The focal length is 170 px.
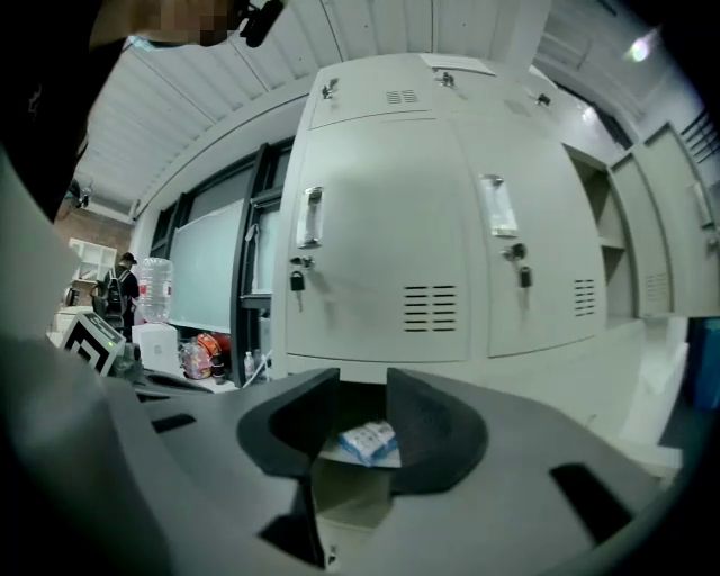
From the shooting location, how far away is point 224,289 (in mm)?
1234

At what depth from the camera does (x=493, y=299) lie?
0.189 meters

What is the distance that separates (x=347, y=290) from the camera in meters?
0.230

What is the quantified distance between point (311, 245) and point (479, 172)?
0.291m

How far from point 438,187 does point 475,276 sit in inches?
5.47

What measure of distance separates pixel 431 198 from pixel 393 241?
0.286ft

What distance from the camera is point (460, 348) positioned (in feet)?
0.633

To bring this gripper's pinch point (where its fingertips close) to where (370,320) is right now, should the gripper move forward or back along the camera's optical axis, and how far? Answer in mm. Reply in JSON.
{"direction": "forward", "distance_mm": 114}

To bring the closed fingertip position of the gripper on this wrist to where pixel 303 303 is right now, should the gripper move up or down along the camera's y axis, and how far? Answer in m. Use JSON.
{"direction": "up", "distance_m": 0.026}

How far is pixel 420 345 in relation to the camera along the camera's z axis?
0.670ft

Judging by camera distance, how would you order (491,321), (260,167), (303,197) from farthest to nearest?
1. (260,167)
2. (303,197)
3. (491,321)

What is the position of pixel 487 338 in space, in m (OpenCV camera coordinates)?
(0.168, 0.070, 0.186)

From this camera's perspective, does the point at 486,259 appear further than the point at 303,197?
No

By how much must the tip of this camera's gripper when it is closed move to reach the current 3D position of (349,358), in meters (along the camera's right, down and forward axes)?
(-0.007, 0.048, 0.114)

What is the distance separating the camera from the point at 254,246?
119.5 centimetres

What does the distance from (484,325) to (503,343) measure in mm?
41

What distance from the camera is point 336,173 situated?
10.01 inches

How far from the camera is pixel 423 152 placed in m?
0.227

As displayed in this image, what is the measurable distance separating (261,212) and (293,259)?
1.391 m

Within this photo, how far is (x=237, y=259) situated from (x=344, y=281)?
1.270 m

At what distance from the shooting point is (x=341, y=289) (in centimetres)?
23.2

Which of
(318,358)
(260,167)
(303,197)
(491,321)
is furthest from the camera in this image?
(260,167)

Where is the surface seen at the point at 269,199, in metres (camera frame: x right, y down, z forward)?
(-0.715, -0.677, 1.171)

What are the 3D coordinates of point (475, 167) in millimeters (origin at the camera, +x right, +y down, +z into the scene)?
(185, -188, 207)

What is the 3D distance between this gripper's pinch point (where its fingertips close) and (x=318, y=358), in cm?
14.4

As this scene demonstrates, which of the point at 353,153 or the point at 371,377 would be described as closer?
the point at 371,377

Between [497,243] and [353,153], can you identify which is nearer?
[497,243]
